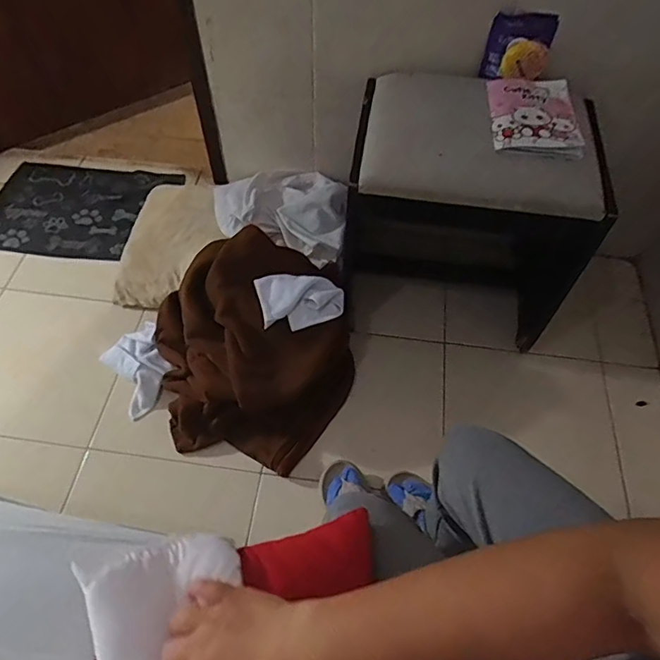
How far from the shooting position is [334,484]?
101.9cm

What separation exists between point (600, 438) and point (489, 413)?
258 millimetres

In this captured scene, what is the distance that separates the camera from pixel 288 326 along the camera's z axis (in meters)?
1.063

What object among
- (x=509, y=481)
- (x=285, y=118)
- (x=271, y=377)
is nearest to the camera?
(x=509, y=481)

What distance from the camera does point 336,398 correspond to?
1.123 meters

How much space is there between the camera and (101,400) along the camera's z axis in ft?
3.885

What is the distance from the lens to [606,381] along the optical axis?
3.897ft

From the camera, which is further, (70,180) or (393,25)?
(70,180)

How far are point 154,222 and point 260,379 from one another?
593 mm

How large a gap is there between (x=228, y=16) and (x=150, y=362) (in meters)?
0.781

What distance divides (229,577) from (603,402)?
1.049m

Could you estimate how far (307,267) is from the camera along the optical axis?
1157 mm

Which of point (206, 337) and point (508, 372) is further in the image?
point (508, 372)

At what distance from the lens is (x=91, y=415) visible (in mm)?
1168

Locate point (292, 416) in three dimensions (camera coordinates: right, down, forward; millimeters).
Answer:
(-82, 188, 1104)

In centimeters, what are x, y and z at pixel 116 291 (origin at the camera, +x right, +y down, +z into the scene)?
(-55.5, -10.0, 131.7)

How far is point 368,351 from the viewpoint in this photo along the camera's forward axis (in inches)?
50.34

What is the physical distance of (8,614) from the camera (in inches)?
18.96

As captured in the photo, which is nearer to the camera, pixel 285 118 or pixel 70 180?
pixel 285 118

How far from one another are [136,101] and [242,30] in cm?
90.4

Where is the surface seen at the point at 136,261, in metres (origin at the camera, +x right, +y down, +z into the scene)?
(-0.504, -0.177, 1.319)

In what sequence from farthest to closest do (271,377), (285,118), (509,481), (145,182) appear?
(145,182)
(285,118)
(271,377)
(509,481)

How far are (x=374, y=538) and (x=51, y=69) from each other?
6.194ft
